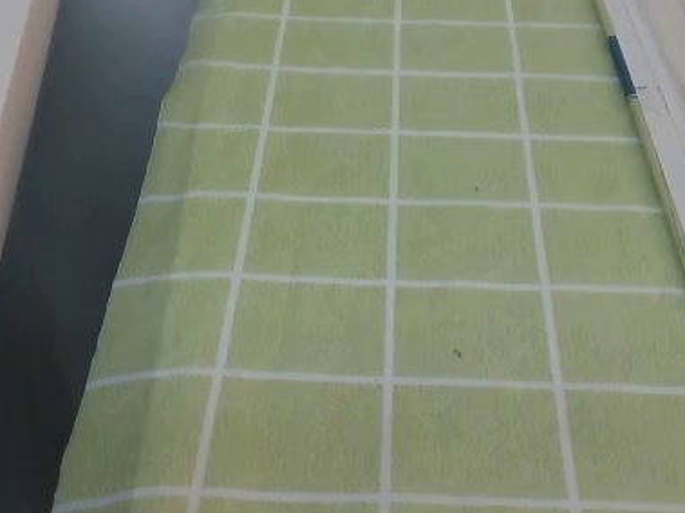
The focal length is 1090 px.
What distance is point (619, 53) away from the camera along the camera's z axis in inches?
17.53

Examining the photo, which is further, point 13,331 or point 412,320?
point 13,331

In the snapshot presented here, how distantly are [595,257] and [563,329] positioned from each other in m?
0.04

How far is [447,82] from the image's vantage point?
43.5cm

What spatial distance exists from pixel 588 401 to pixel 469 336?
41mm

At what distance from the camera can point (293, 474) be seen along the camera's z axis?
294mm

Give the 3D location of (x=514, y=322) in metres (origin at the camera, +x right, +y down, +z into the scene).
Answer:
(0.053, 0.020, 0.335)

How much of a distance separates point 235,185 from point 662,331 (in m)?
0.15

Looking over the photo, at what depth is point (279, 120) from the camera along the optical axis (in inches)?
16.32

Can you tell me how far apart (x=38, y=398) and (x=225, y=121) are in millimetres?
500

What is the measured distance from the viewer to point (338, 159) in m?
0.40

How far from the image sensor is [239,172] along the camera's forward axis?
0.39m

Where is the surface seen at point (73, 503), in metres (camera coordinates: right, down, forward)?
(-0.069, 0.064, 0.290)

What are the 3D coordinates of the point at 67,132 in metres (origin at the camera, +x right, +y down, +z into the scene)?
(-0.173, -0.078, 0.692)

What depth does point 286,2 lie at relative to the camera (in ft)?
1.58

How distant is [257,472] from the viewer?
0.965ft

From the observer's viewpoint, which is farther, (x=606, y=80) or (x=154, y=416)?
(x=606, y=80)

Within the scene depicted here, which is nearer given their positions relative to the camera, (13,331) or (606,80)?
(606,80)

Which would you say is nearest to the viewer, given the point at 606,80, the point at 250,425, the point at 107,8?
the point at 250,425

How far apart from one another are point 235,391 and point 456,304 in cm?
7.5

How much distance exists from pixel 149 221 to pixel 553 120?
6.22 inches

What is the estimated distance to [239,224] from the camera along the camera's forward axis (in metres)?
0.37

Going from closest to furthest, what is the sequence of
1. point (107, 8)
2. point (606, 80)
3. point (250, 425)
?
point (250, 425) < point (606, 80) < point (107, 8)
